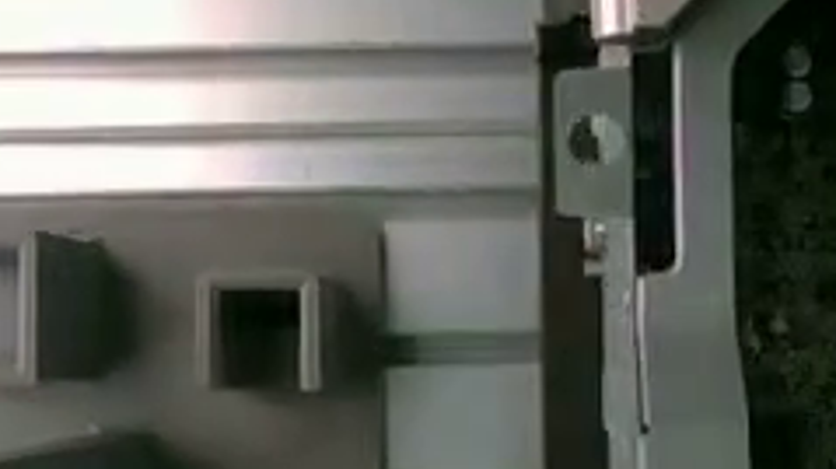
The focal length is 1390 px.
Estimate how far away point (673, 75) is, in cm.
23.1
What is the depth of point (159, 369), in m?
0.378
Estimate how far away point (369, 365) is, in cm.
37.8
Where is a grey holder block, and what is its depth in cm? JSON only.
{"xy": [68, 323], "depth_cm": 35.8}
